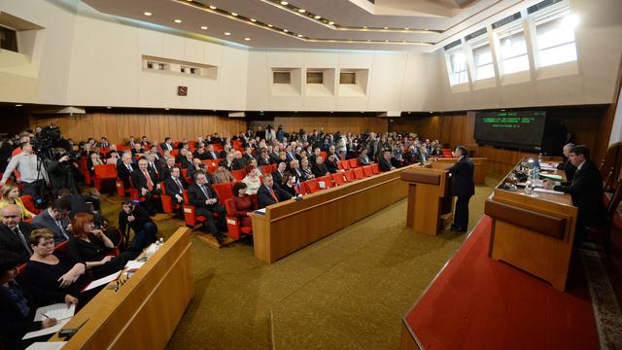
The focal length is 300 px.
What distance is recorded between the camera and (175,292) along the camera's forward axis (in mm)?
2781

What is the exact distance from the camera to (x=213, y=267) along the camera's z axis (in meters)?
3.94

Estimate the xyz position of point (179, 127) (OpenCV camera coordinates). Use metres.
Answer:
(-5.81, -2.08, 13.15)

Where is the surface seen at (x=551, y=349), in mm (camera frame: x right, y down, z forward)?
(1543, 1119, 1912)

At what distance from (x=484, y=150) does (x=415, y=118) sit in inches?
200

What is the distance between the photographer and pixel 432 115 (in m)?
16.4

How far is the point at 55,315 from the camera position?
207 cm

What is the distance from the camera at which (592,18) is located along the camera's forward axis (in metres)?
6.77

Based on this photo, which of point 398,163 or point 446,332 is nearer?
point 446,332

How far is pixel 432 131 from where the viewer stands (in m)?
16.4

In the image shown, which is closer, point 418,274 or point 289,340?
point 289,340

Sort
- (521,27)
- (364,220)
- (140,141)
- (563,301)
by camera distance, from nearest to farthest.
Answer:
(563,301) < (364,220) < (521,27) < (140,141)

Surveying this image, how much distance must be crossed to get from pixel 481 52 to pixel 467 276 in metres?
11.8

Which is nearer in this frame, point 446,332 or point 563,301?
point 446,332

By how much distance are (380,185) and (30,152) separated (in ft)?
20.8

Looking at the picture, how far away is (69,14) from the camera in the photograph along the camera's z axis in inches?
322

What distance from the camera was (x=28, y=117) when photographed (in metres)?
9.95

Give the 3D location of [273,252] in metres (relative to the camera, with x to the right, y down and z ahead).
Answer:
(-0.50, 1.04, 4.02)

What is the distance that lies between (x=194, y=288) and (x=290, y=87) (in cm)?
1248

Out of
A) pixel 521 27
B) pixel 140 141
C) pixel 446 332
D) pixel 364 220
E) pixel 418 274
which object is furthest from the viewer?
pixel 140 141

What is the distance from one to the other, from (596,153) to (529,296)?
28.9 ft

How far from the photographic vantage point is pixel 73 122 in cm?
1044

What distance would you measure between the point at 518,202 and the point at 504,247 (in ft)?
1.66
